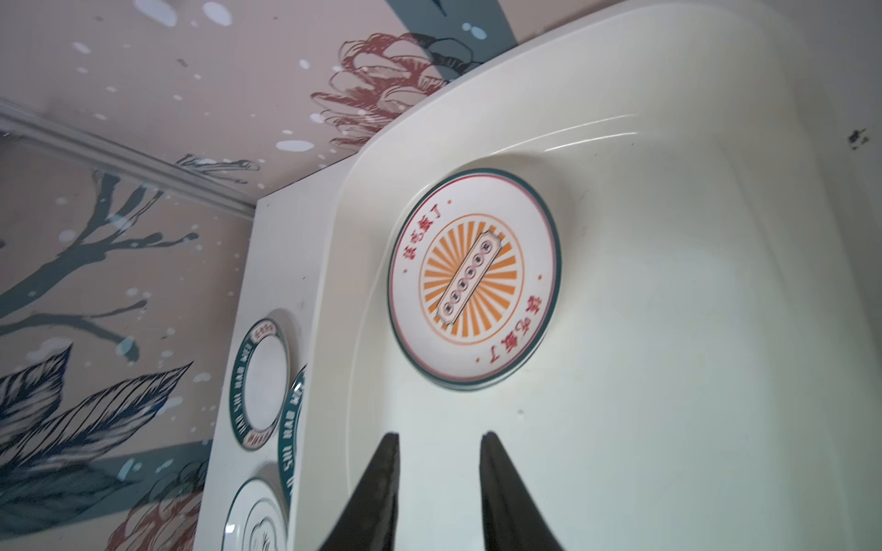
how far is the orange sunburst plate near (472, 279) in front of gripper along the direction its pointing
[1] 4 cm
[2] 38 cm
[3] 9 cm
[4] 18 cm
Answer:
[4]
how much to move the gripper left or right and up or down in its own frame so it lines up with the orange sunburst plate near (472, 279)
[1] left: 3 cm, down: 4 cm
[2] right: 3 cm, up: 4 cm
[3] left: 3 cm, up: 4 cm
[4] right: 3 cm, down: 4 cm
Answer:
[4]
